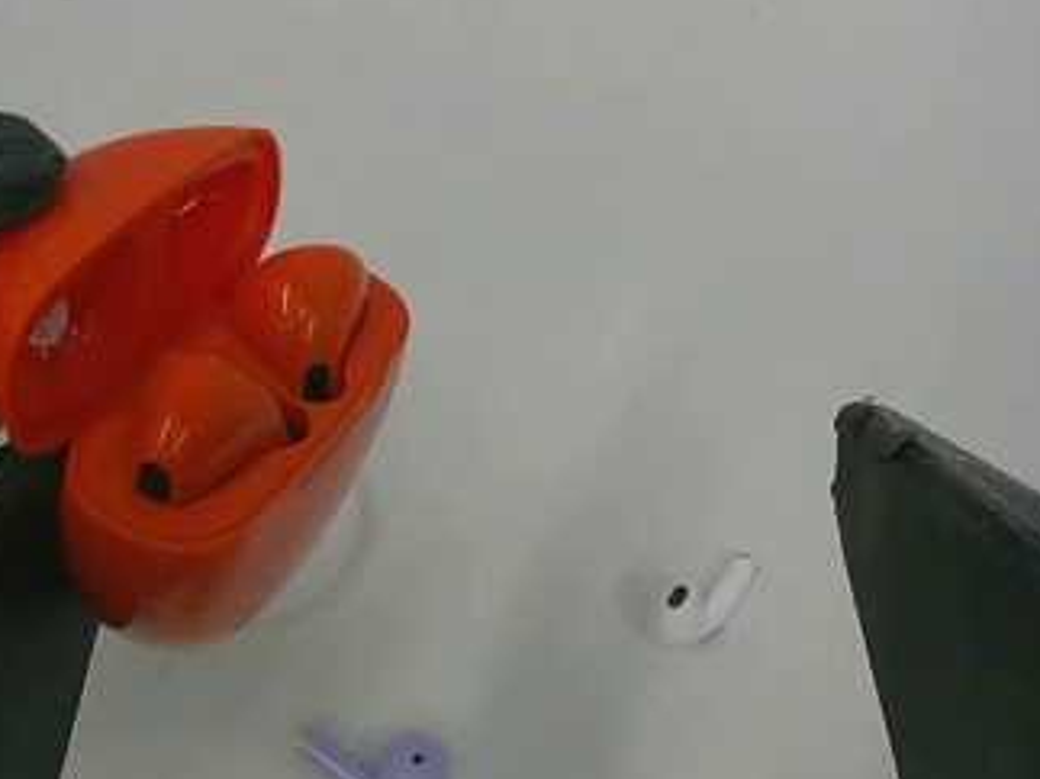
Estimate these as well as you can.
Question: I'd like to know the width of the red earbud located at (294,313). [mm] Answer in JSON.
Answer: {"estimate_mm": 13}

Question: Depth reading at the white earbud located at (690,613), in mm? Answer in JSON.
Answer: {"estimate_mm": 282}

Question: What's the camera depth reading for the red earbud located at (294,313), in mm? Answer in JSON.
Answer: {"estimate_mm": 130}

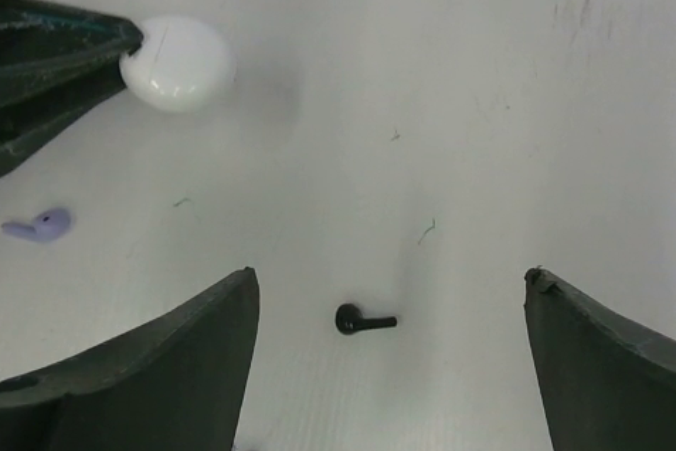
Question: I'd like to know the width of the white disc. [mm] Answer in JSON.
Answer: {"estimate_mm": 39}

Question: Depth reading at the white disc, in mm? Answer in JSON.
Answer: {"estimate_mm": 237}

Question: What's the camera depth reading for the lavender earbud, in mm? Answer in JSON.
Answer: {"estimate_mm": 282}

